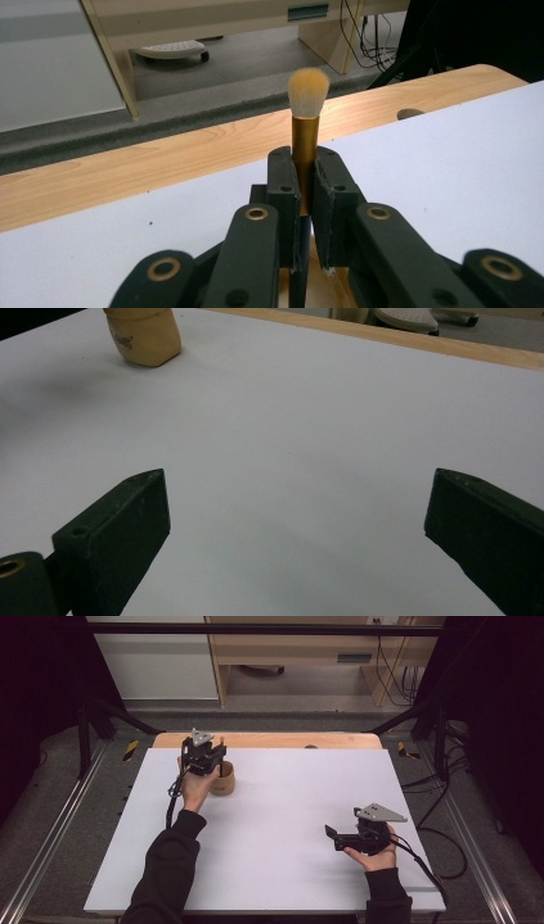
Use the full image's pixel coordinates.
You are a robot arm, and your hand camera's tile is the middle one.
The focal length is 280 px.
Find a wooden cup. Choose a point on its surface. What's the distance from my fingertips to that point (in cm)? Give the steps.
Where the fingertips would meet: at (293, 478), depth ≈ 11.2 cm
Wooden cup: at (141, 332), depth ≈ 31.6 cm
Forward = object depth − fingertip depth = 31.6 − 11.2 = 20.4 cm
Right of the fingertips ≈ -15.7 cm
Down from the fingertips ≈ -15.3 cm
Distance = √(forward² + right² + down²) = √(20.4² + (-15.7)² + (-15.3)²) = 29.9 cm
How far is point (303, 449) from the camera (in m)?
0.233
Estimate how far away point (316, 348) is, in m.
0.355
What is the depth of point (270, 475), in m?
0.215
